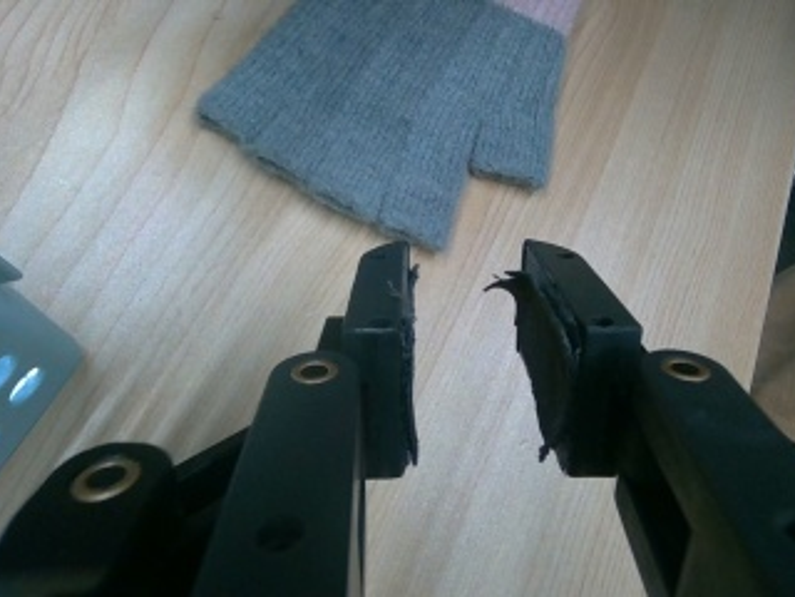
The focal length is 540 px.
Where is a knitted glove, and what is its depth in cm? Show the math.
Pixel: (416, 105)
Endpoints: (217, 124), (552, 124)
Size in the image = 552 − 217 = 335 px
Physical size ≈ 12.3 cm
Depth = focal length × physical size / size in the image = 540 × 12.3 / 335 = 19.8 cm
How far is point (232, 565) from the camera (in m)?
0.048
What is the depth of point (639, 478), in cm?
7.6
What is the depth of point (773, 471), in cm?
5.7
